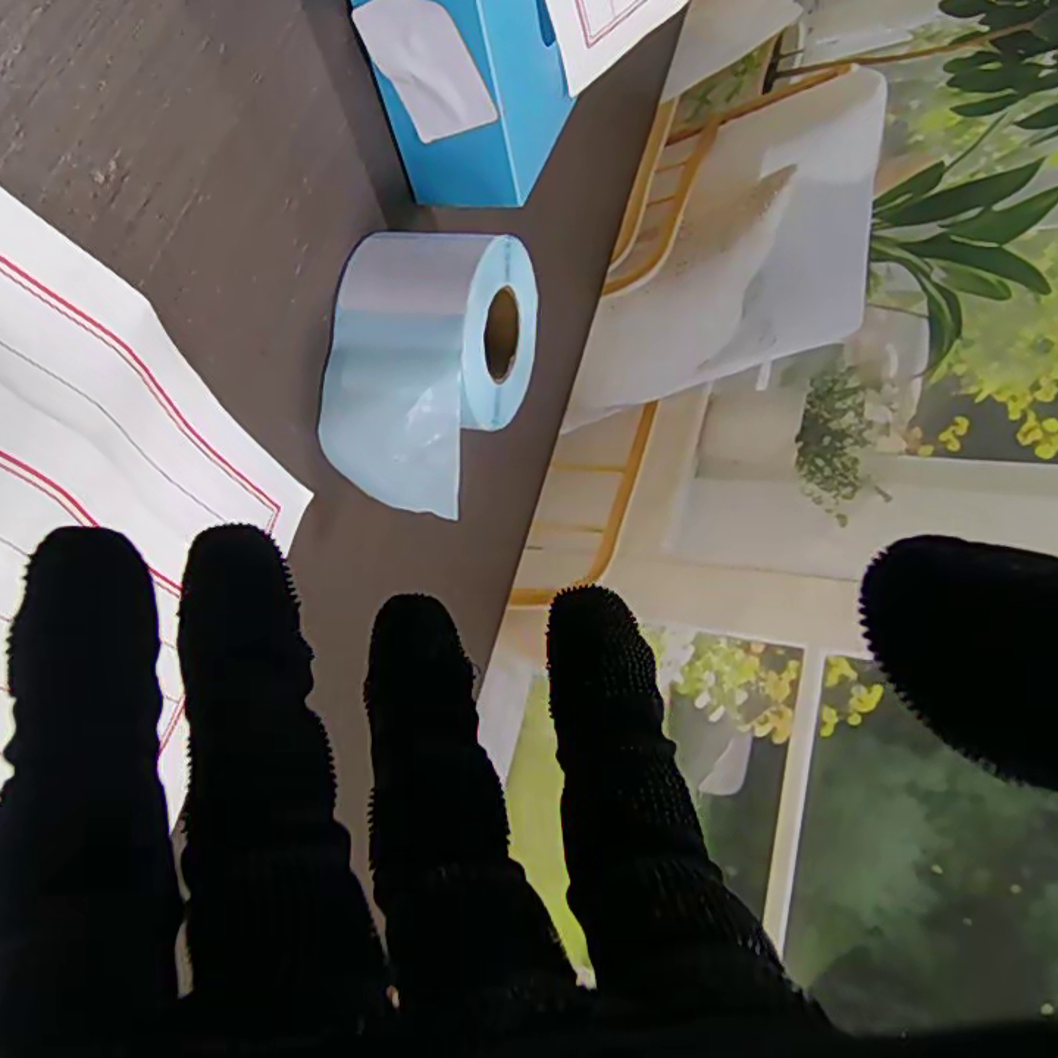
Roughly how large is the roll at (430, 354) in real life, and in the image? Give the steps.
True size ≈ 12.1 cm
Opposite edges: (406, 510), (450, 234)
Apparent size = √((450 - 406)² + (510 - 234)²) = 279 px
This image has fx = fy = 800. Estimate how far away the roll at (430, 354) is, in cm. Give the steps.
Depth = focal length · true size / apparent size = 800 · 12.1 / 279 = 34.7 cm
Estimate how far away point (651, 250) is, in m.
0.677
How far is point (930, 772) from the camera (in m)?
0.438
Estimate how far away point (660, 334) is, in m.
0.618
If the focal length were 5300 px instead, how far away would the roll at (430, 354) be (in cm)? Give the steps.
Depth = focal length · true size / apparent size = 5300 · 12.1 / 279 = 229.9 cm
